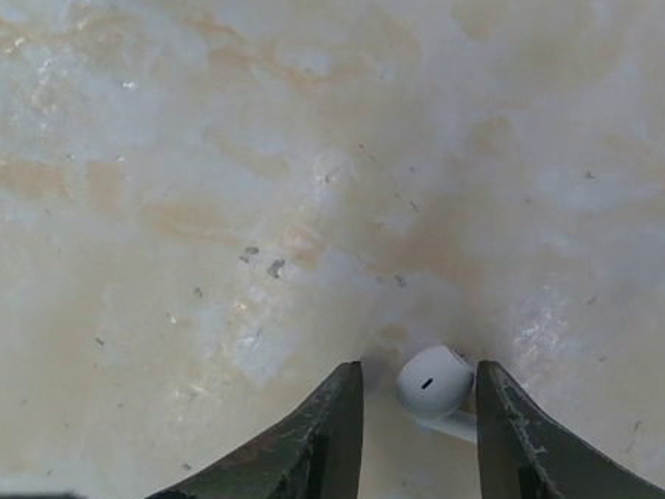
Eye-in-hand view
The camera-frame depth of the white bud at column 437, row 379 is 146mm.
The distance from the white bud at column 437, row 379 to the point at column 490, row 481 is 41mm.
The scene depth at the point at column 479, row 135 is 142mm.
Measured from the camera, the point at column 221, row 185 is 149mm away.
